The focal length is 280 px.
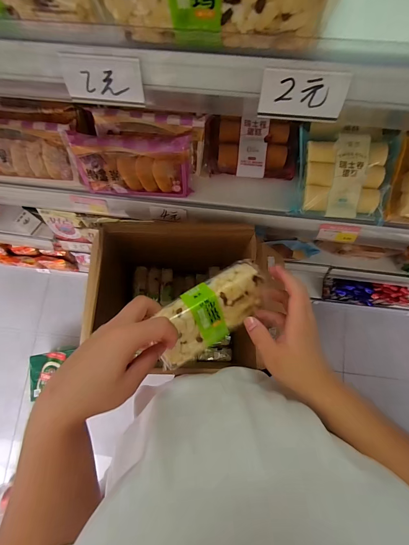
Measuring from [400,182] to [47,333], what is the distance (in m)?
1.629

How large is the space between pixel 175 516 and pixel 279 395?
213 mm

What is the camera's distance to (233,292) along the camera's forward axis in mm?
346

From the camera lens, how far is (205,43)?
21.7 cm

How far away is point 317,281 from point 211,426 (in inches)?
44.77

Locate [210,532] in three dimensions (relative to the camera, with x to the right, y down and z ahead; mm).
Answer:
(4, 175, 191)

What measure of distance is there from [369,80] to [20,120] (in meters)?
0.487

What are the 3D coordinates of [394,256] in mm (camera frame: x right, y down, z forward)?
(552, -46, 826)

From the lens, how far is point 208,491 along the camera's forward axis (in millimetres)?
214

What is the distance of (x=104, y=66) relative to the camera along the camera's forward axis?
237 millimetres

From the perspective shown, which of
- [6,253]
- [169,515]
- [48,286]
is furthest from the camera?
[48,286]

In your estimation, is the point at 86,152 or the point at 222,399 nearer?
the point at 222,399

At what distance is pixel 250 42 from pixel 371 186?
34.8 cm

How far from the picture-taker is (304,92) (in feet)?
0.771

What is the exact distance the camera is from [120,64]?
23.4 centimetres

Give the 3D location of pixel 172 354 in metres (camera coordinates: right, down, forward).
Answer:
(-0.039, 0.103, 0.353)

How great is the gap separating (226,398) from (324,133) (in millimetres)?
419

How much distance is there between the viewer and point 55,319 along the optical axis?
1.530m

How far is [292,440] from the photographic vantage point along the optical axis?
269 millimetres

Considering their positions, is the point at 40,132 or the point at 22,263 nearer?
the point at 40,132

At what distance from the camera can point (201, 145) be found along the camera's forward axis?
1.558 feet

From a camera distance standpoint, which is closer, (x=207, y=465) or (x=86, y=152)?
(x=207, y=465)

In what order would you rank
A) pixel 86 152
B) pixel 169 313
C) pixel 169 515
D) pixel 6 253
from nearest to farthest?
pixel 169 515
pixel 169 313
pixel 86 152
pixel 6 253
